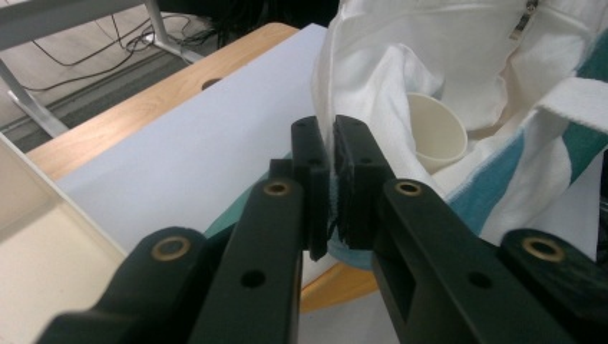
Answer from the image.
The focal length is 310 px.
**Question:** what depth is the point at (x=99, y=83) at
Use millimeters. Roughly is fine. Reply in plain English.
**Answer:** Depth: 1576 mm.

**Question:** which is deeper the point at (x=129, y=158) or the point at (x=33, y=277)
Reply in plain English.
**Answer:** The point at (x=129, y=158) is further away.

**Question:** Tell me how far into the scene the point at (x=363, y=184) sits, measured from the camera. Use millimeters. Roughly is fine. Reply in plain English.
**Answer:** The point at (x=363, y=184) sits about 87 mm away.

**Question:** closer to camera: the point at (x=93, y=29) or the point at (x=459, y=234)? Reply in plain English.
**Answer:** The point at (x=459, y=234) is nearer.

